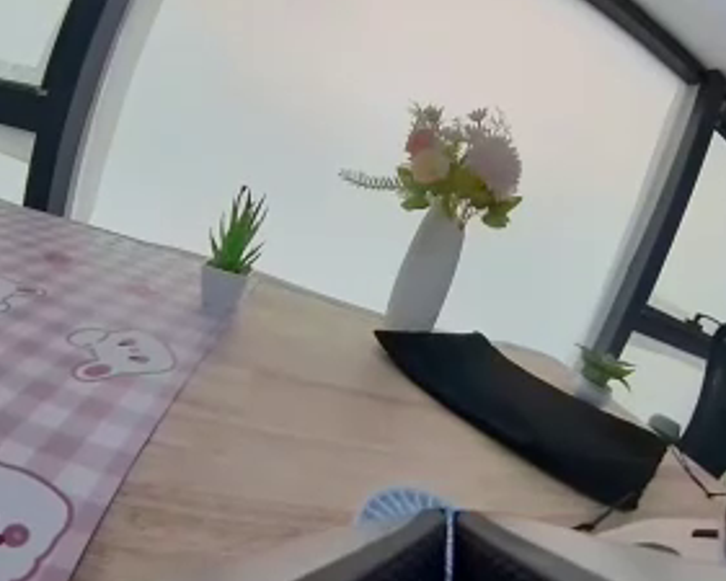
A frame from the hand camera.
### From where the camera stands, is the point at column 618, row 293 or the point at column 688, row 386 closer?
Closer: the point at column 618, row 293

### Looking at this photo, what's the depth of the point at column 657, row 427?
72.4cm.

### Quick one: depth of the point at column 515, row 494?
Roughly 26.5cm from the viewpoint.

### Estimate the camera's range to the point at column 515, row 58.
The camera is 95.1cm from the point at column 515, row 58.

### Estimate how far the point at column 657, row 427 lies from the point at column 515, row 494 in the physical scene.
They're about 75.5cm apart.

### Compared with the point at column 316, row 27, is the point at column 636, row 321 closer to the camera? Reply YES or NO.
NO

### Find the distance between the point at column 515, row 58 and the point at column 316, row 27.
The distance is about 53.7cm.

